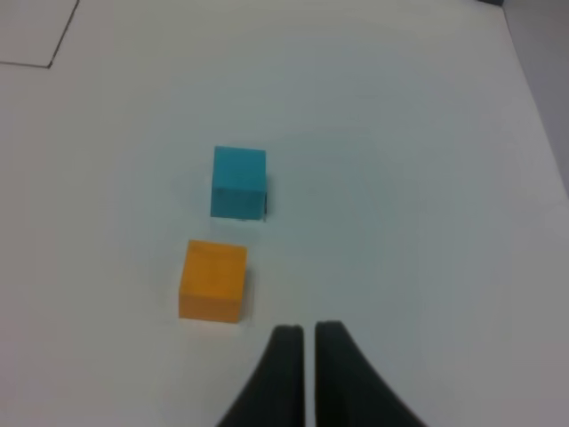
| gap fingertips the cyan-blue cube at (x=240, y=168) | 11.6 inches |
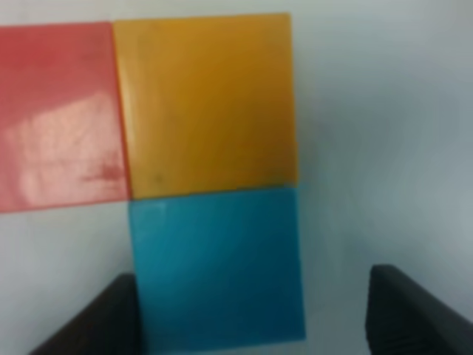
| gap fingertips the red block at (x=63, y=153) | 2.4 inches |
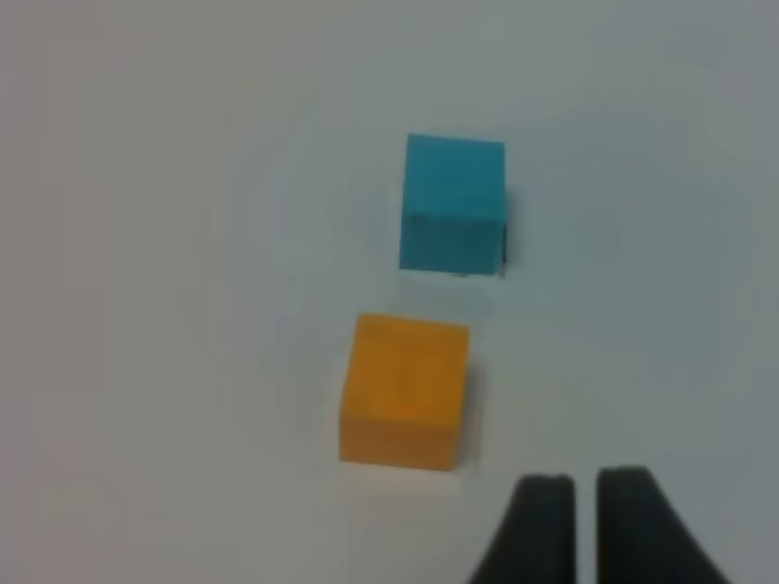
| gap fingertips the orange cube at (x=400, y=410) | 9.1 inches |
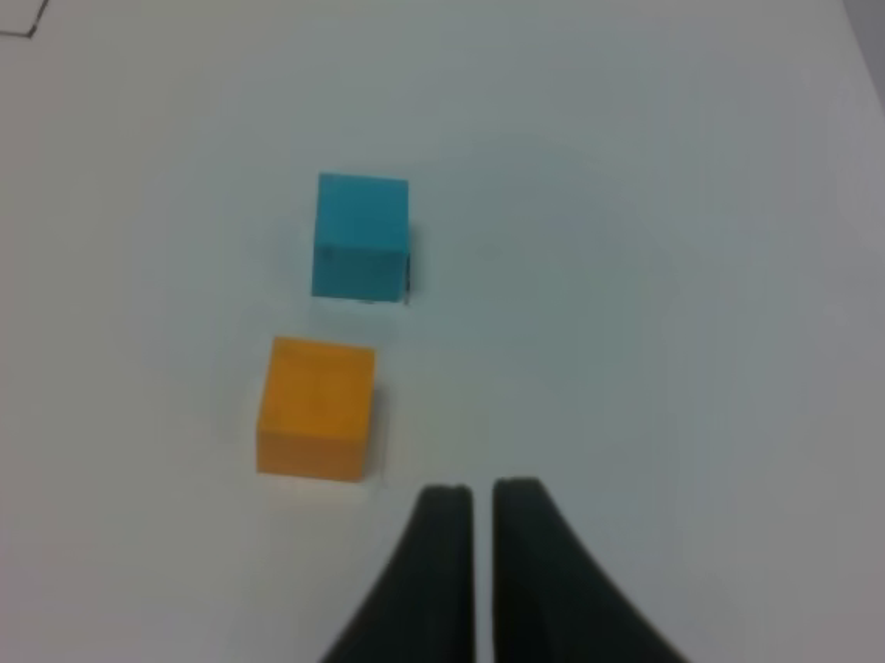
| gap fingertips the orange cube at (x=312, y=423) | 9.1 inches |
